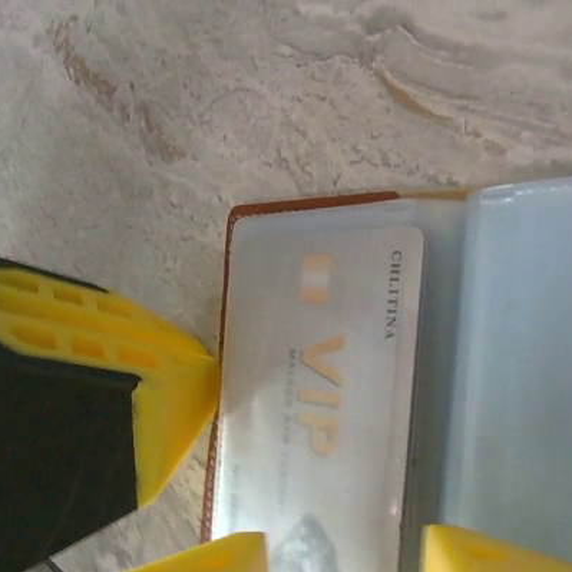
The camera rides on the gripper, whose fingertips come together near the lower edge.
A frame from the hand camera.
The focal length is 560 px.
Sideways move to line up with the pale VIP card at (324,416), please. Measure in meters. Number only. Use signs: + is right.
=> -0.004
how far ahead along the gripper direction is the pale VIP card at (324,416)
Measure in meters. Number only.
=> 0.036
